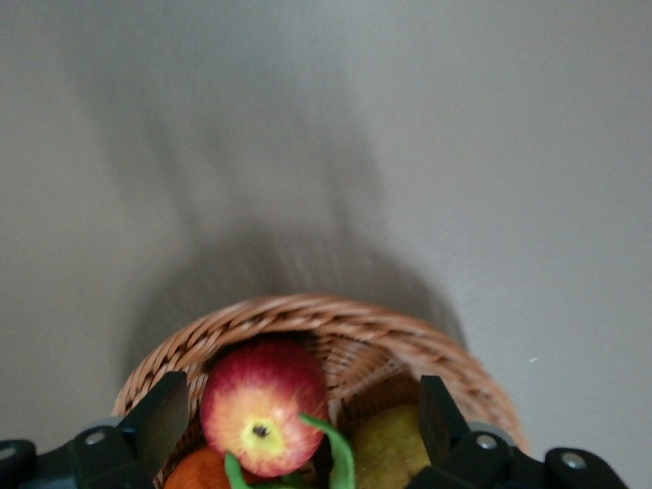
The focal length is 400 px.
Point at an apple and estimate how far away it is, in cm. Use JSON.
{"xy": [268, 381], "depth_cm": 19.3}
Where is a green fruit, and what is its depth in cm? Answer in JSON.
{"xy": [388, 443], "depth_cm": 21.7}
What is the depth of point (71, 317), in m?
0.263
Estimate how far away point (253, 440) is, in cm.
19.2
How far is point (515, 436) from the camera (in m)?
0.206
